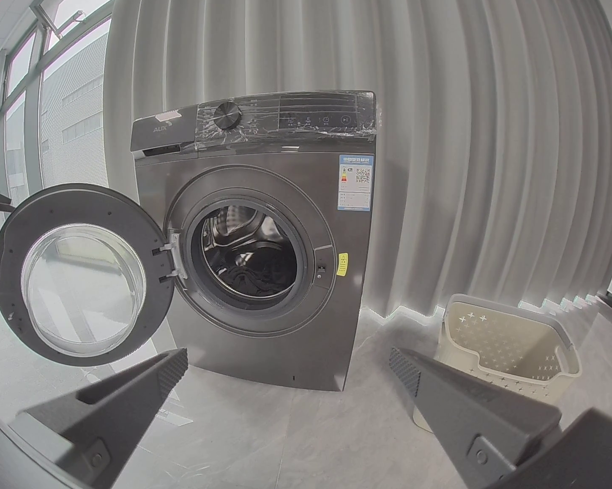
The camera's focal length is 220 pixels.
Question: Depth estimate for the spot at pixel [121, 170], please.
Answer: About 89.2 cm from the camera.

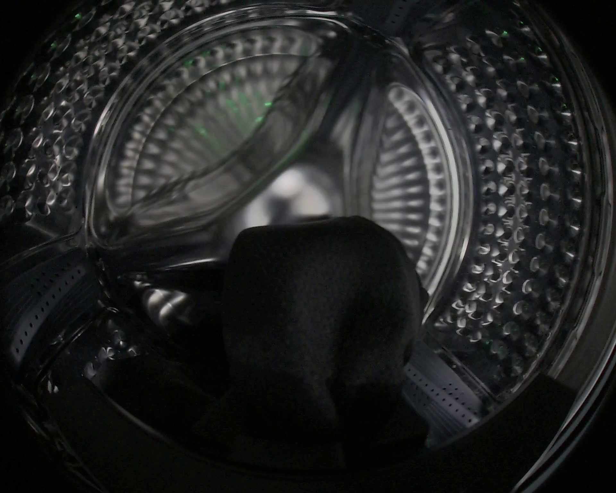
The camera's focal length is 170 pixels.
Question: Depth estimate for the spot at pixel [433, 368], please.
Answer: About 14.5 cm from the camera.

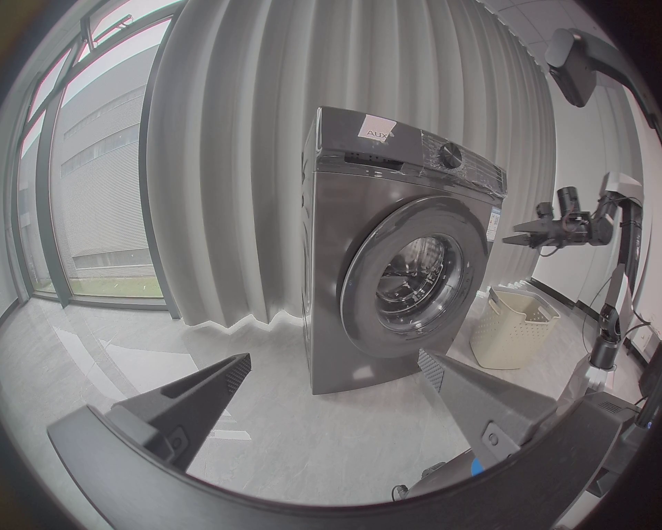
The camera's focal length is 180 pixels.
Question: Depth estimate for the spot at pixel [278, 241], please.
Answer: About 79.9 cm from the camera.

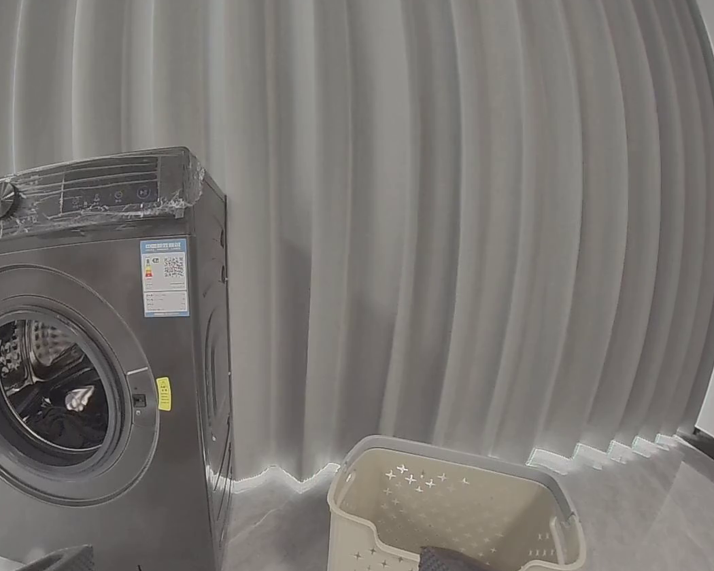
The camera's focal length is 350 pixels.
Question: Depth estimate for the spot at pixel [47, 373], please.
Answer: About 64.6 cm from the camera.

